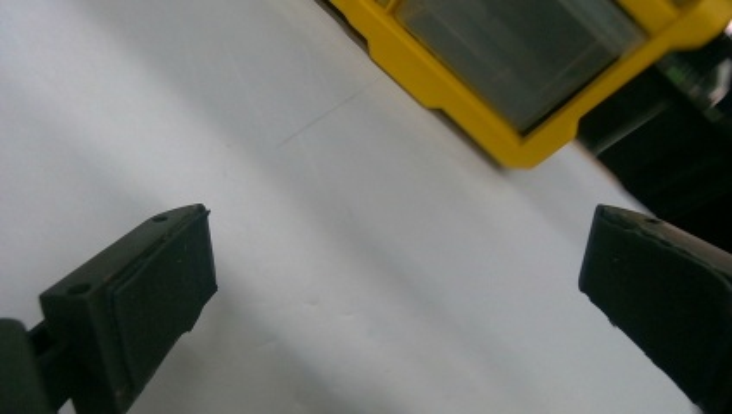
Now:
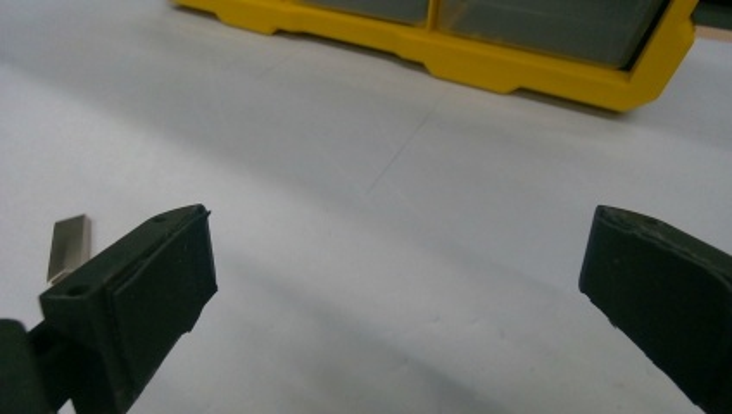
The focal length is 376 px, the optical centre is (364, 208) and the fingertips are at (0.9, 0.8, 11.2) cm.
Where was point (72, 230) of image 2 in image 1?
out of view
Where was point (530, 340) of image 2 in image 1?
[394, 343]
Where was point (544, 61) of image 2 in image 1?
[469, 96]
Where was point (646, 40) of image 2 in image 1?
[544, 120]
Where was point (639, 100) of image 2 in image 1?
[520, 164]
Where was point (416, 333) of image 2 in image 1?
[291, 312]
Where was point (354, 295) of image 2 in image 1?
[237, 253]
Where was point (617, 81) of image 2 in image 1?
[512, 141]
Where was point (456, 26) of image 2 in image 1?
[410, 23]
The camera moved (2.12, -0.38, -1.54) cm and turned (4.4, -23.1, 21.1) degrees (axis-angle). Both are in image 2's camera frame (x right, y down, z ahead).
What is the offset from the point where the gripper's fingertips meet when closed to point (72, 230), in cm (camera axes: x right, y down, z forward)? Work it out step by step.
In image 1: out of view, so can't triangulate
Depth by eye ≈ 16.0 cm
Right of the camera ≈ -12.6 cm
Down from the camera ≈ 1.0 cm
From the fingertips = (right, down, depth) - fingertips = (-12.6, 1.0, 16.0) - (0.9, 0.8, 11.2) = (-13.5, 0.2, 4.8) cm
If I closed now, would that point be between the fingertips? no
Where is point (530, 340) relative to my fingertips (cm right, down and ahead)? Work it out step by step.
In image 1: (394, 343)
Lens distortion: small
Corrected for the turn = (394, 343) rotated by (-4.4, 23.1, -21.1) degrees = (627, 345)
Disparity in x = 627 - 530 = 97 px
Pixels from centre = 627 - 364 = 263 px
Depth = (focal length · move right - pixels from centre · move ahead) / disparity = (376 · 2.12 - 263 · (-1.54)) / 97 = (797.12 - (-405.02)) / 97 = 1202.14 / 97 = 12.4 cm
Right of the camera = (x - centre x) · depth / focal length = (530 - 364) · 12.4 / 376 = 5.5 cm
Down from the camera = (y - centre y) · depth / focal length = (340 - 208) · 12.4 / 376 = 4.4 cm
From the fingertips = (right, down, depth) - fingertips = (5.5, 4.4, 12.4) - (0.9, 0.8, 11.2) = (4.6, 3.6, 1.2) cm
If I closed now, would that point be between the fingertips? no
